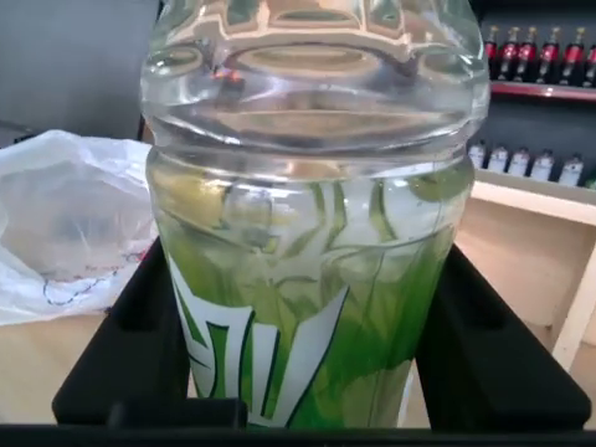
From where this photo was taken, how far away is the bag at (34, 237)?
About 54.4 cm from the camera.
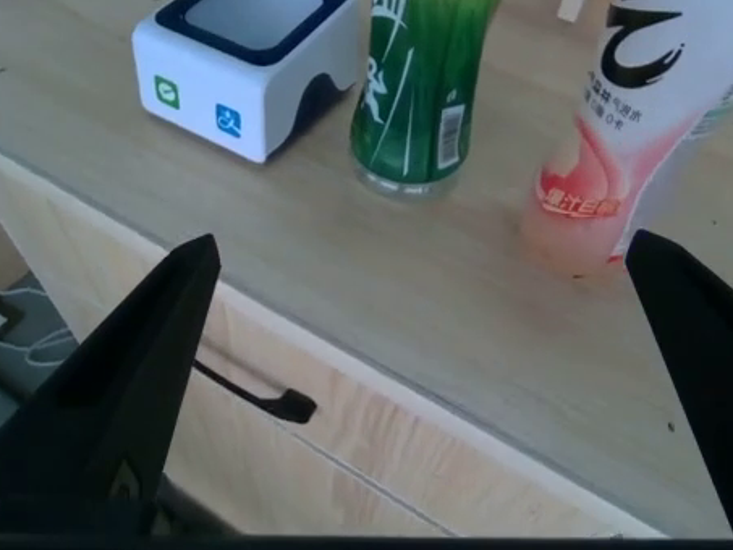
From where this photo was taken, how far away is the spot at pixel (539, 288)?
About 28.7 cm from the camera.
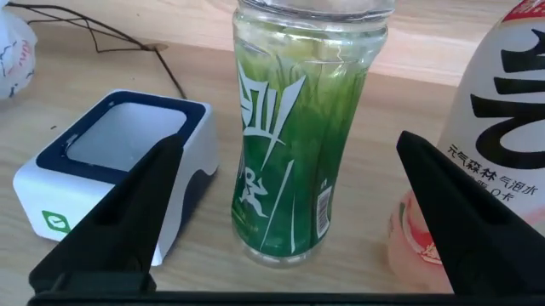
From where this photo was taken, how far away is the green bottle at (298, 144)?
About 13.5 cm from the camera.
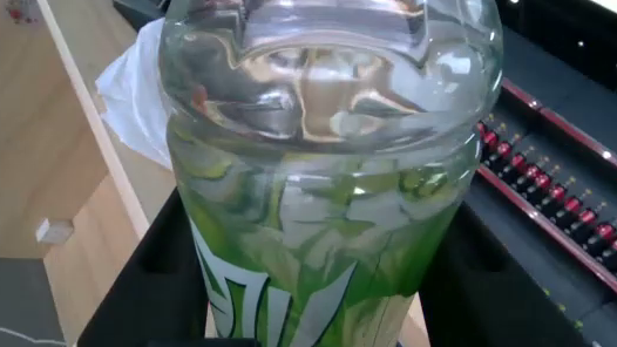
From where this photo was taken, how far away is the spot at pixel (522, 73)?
About 197.2 cm from the camera.
